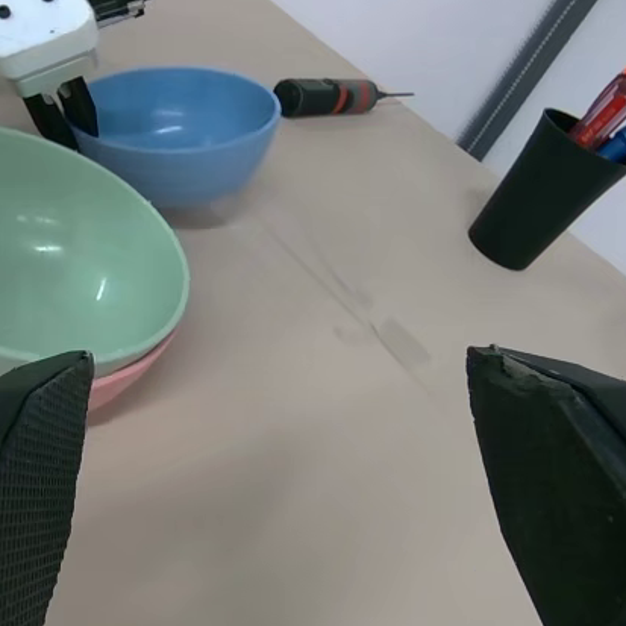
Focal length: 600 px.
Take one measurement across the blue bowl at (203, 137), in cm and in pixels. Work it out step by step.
Physical size ≈ 11.8 cm
Endpoints: (78, 137), (272, 137)
Size in pixels = 272 - 78 = 194 px
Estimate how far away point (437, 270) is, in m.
0.479
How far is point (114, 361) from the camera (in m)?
0.224
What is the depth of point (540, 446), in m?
0.076
